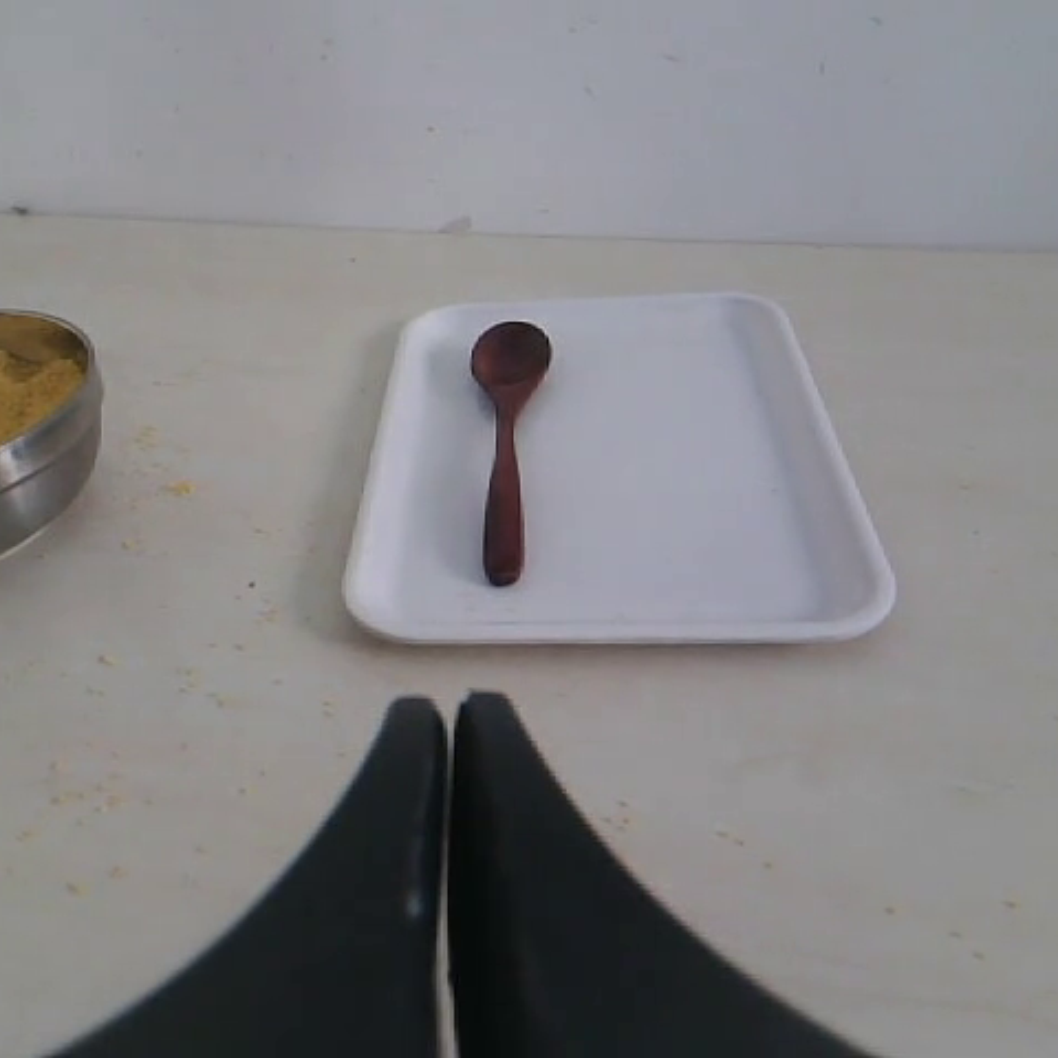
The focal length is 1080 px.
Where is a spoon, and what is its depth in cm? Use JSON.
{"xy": [512, 353], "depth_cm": 52.8}
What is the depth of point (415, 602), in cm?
40.5
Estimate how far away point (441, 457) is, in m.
0.48
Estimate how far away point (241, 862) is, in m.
0.32
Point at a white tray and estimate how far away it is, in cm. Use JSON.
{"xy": [693, 505], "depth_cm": 44.3}
